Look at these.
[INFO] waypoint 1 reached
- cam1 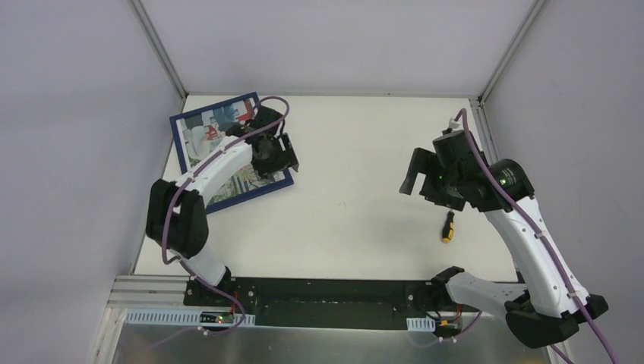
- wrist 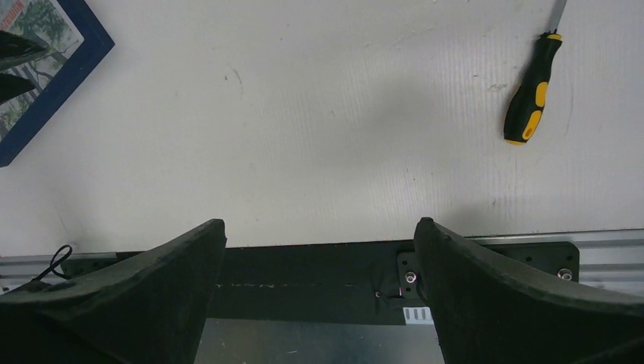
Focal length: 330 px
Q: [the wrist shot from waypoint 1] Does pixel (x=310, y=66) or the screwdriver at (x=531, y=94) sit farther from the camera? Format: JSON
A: {"result": "pixel (x=310, y=66)"}
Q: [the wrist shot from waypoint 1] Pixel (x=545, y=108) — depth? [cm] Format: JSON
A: {"result_cm": 32.6}
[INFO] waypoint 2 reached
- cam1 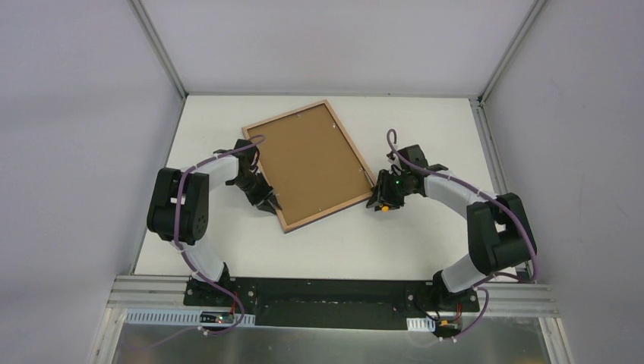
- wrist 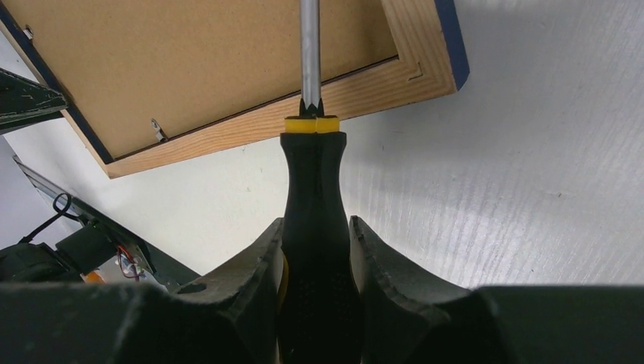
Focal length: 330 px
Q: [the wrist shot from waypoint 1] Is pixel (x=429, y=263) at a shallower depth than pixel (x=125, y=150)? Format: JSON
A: {"result": true}
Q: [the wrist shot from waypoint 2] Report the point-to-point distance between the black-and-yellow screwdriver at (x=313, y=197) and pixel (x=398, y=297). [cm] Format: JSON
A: {"result_cm": 5.7}
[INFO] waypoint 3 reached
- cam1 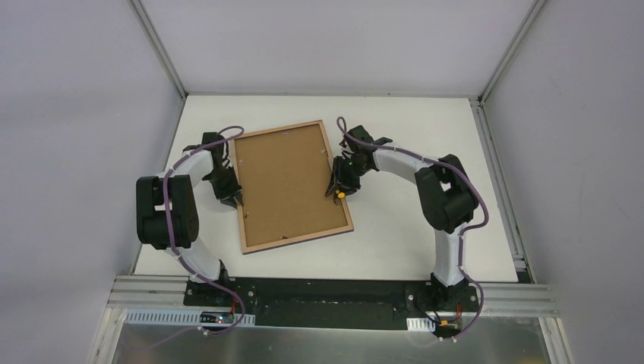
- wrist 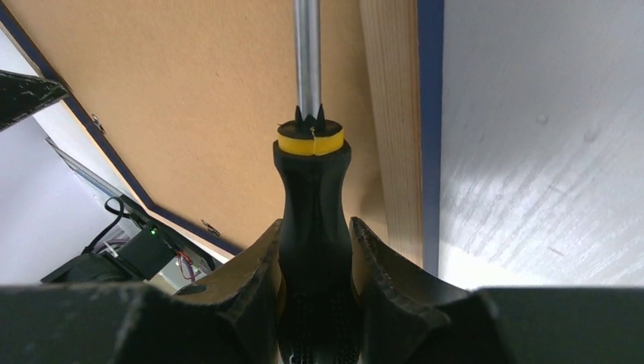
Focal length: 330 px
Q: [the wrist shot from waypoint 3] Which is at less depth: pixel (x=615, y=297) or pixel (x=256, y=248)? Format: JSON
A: {"result": "pixel (x=615, y=297)"}
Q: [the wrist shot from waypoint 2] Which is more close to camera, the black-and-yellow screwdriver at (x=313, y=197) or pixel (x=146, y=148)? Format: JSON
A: {"result": "black-and-yellow screwdriver at (x=313, y=197)"}
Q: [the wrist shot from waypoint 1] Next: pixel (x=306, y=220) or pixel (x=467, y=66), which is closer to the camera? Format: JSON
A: {"result": "pixel (x=467, y=66)"}
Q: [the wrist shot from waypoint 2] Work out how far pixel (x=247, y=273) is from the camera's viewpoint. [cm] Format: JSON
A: {"result_cm": 8.3}
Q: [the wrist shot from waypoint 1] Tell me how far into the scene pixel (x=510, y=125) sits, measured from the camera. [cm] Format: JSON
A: {"result_cm": 31.8}
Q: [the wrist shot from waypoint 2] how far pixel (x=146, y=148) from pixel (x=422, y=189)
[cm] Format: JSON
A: {"result_cm": 22.4}
